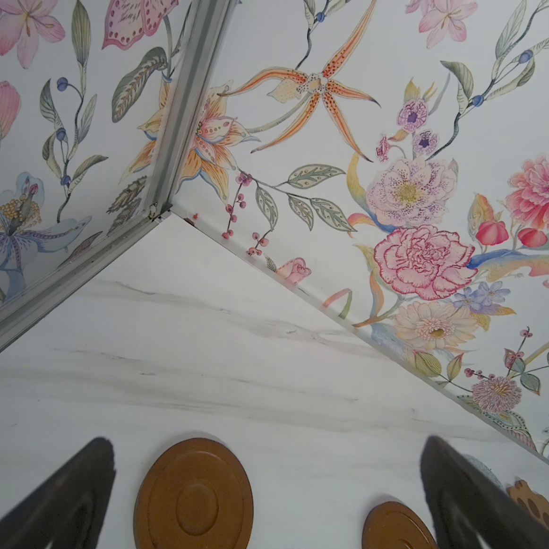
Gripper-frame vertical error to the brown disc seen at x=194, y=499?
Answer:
Down: 8.5 in.
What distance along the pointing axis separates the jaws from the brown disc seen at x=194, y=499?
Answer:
Around 4.5 in.
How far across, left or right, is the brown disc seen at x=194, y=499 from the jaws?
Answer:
Left: 2.5 in.
